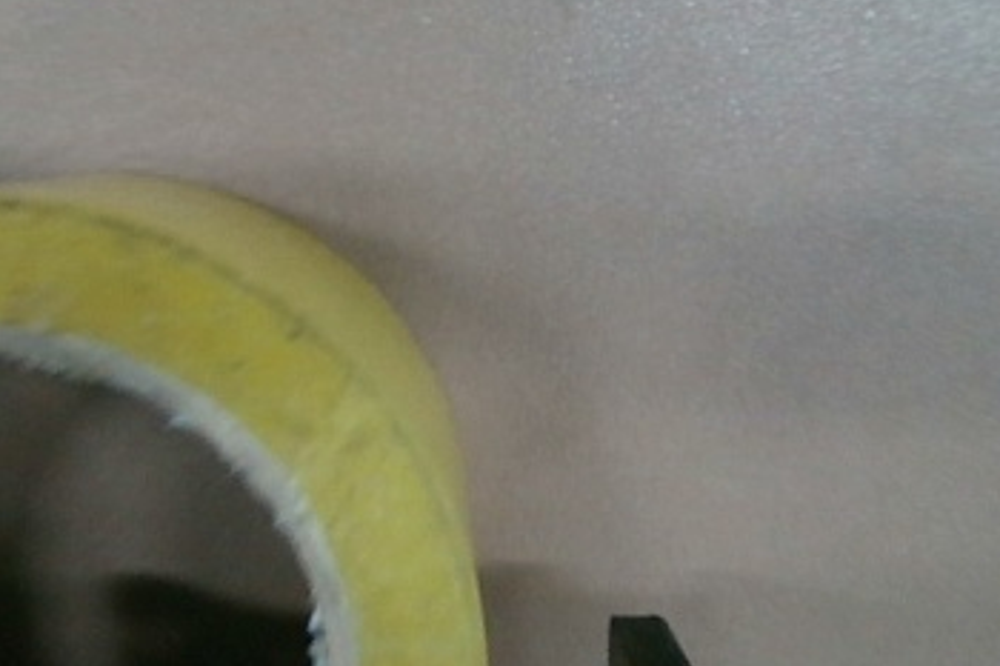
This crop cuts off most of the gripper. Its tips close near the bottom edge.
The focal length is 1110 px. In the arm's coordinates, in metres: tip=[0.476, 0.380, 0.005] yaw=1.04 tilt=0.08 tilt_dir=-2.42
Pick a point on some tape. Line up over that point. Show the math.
Tape: at (307, 381)
Going straight down, the gripper lands at: (299, 636)
Error right in the picture ~ 0.008 m
Error up in the picture ~ 0.050 m
Picture right, in the arm's axes = (cos(yaw), sin(yaw)) = (cos(1.04), sin(1.04)) = (0.506, 0.862)
Picture up, in the arm's axes = (-sin(yaw), cos(yaw)) = (-0.862, 0.506)
Move = error right * picture right + error up * picture up = 0.008 * (0.506, 0.862) + 0.050 * (-0.862, 0.506) = (-0.039, 0.032) m
New position = tip + move = (0.476, 0.380) + (-0.039, 0.032) = (0.437, 0.412) m
Distance to move = sqrt((-0.039)**2 + 0.032**2) = 0.050 m
Lined up already (within 0.02 m)? 0.050 >= 0.02, so no
